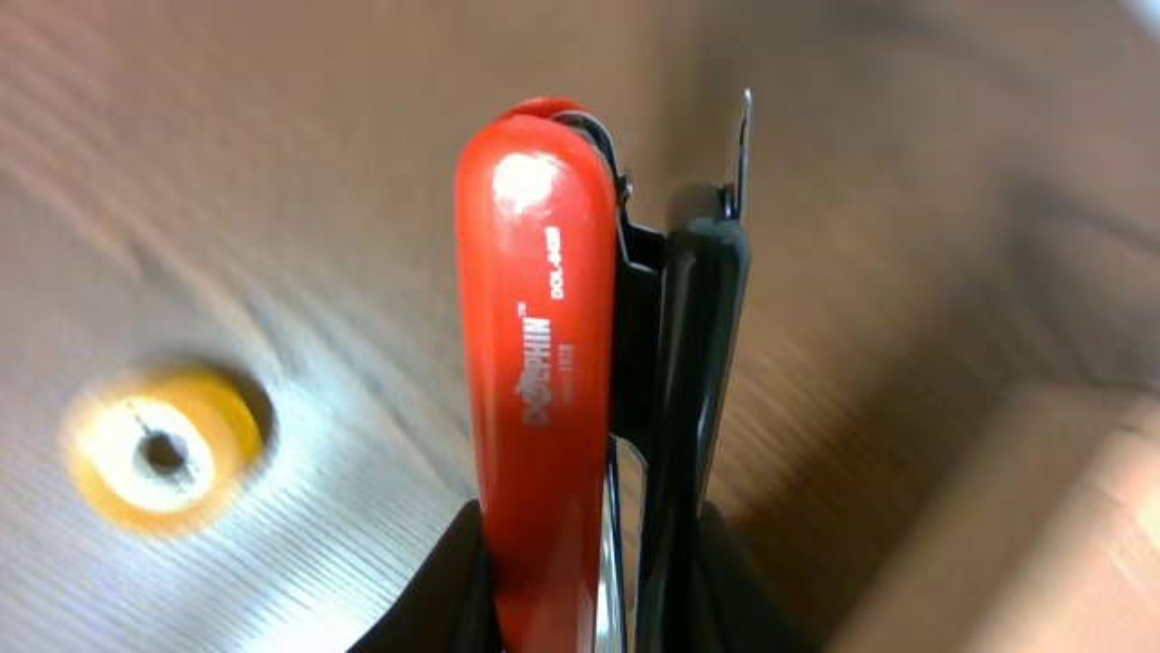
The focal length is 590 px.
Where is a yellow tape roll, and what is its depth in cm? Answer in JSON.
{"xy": [164, 447], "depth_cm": 21.7}
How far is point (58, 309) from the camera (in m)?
0.213
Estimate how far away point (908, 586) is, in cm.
27.7
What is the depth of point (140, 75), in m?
0.206
